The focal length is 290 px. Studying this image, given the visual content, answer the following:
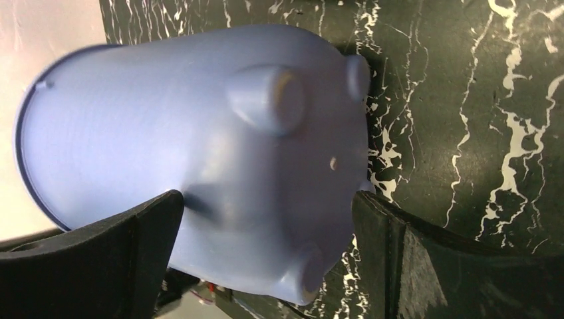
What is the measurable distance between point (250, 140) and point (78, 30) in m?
0.646

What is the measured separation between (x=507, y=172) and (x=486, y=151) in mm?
22

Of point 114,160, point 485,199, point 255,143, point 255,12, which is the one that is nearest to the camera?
point 255,143

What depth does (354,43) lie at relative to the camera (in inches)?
10.88

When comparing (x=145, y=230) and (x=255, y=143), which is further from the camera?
(x=255, y=143)

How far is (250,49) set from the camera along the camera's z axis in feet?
0.541

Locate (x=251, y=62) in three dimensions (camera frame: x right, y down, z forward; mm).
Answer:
(-17, -55, 159)

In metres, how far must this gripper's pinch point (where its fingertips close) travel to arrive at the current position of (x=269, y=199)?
0.006

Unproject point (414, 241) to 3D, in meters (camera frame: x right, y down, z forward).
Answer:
(0.038, 0.023, 0.082)

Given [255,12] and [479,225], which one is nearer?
[479,225]

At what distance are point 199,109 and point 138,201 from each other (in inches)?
2.61

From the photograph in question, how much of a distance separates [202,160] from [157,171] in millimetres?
29

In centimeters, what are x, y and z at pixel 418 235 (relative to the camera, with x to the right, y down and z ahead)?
(4.0, 2.2, 8.5)

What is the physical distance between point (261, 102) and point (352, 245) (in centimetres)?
25.5

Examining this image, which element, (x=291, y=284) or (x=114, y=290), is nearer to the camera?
(x=114, y=290)

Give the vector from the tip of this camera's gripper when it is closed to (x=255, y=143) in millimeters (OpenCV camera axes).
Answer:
(-6, -27, 0)

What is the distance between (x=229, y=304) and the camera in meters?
0.569

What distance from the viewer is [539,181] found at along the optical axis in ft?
0.711

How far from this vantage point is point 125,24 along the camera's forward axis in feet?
1.740

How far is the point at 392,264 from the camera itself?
3.82 inches

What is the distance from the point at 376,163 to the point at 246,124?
7.37 inches

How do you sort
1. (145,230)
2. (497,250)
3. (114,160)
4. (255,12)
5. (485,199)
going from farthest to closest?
1. (255,12)
2. (485,199)
3. (114,160)
4. (145,230)
5. (497,250)

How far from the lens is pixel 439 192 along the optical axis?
26.4 centimetres

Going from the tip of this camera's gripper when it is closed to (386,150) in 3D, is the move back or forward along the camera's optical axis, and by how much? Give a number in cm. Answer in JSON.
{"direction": "forward", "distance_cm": 13.6}

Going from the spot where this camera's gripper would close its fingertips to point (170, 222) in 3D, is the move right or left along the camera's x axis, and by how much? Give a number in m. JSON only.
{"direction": "left", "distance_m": 0.043}

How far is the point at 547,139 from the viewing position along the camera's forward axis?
0.680 ft

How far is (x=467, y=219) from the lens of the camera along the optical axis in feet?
0.836
